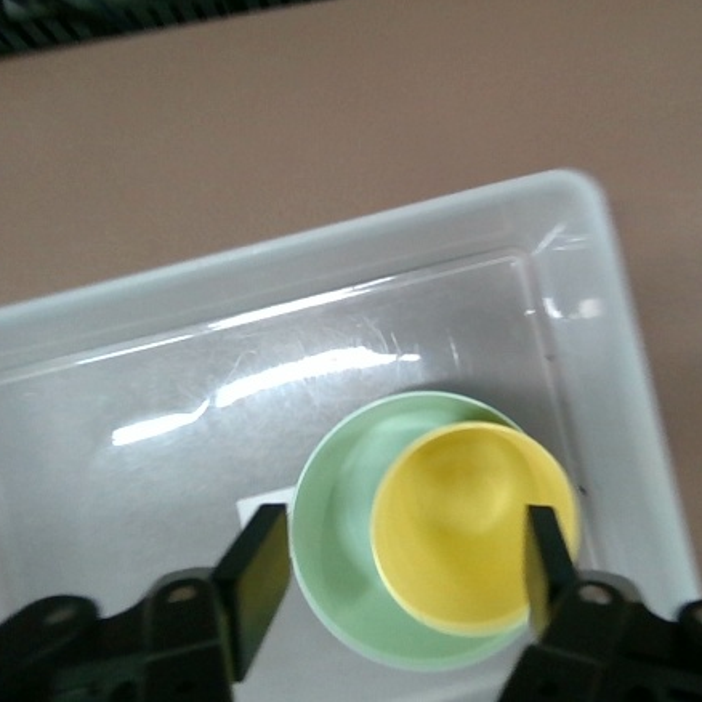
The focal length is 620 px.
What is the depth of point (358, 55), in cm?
32.7
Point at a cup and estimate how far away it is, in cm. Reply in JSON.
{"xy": [455, 494], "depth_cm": 27.3}
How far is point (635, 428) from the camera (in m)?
0.23
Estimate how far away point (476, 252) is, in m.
0.32
